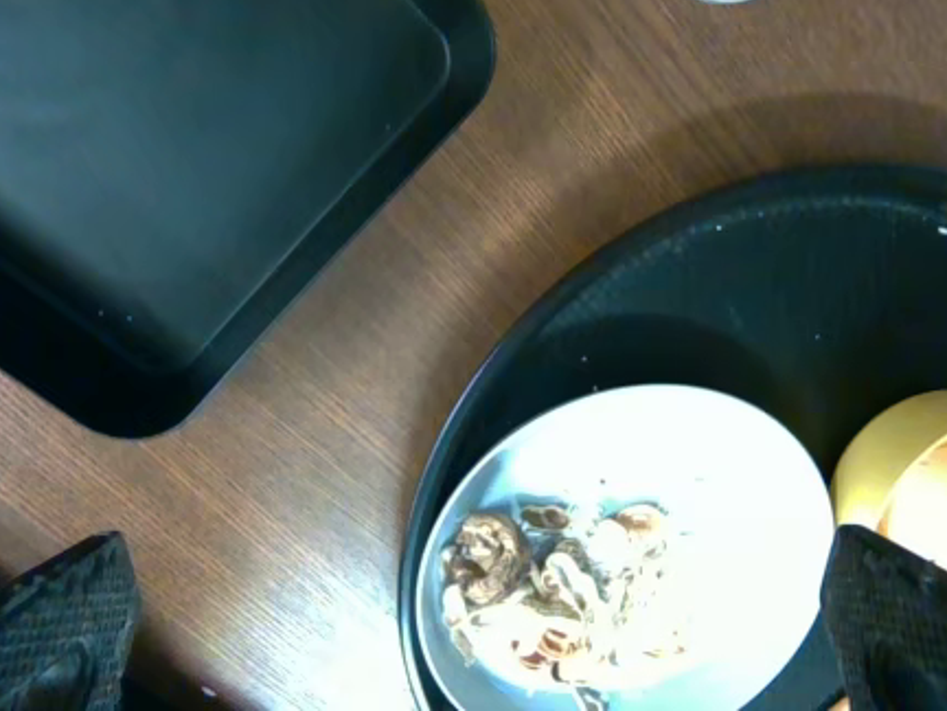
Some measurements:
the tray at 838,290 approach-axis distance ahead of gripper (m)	0.208
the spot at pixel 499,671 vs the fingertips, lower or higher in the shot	lower
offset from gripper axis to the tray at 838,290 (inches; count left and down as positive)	(-5.9, 2.0)
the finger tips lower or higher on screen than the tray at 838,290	lower
